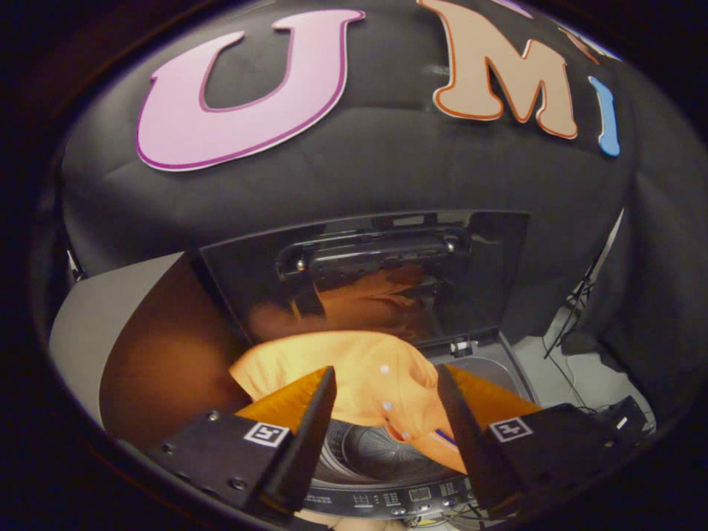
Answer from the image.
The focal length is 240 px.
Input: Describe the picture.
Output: A two-fingered gripper is at an orange garment over an open top-loading washing machine, with big colourful letters on a black backdrop behind it.
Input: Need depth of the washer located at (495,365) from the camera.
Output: Approx. 27.8 centimetres.
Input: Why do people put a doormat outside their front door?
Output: It lets people wipe dirt and water off their shoes before coming in.
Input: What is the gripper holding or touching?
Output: It seems to be holding or touching an orange piece of clothing between its two fingers.
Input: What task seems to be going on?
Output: Loading or unloading laundry
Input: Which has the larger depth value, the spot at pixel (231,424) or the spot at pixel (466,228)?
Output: The spot at pixel (466,228).
